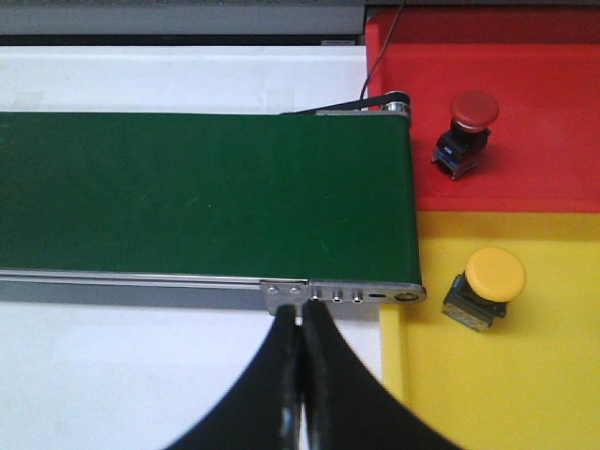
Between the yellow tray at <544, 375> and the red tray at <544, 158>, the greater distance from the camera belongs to the red tray.
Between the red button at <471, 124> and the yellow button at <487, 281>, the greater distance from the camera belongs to the red button.
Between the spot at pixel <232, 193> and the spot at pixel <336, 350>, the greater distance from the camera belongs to the spot at pixel <232, 193>.
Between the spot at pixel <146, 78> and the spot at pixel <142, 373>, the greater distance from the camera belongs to the spot at pixel <146, 78>.
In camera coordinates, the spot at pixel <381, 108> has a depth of 39.7 cm.
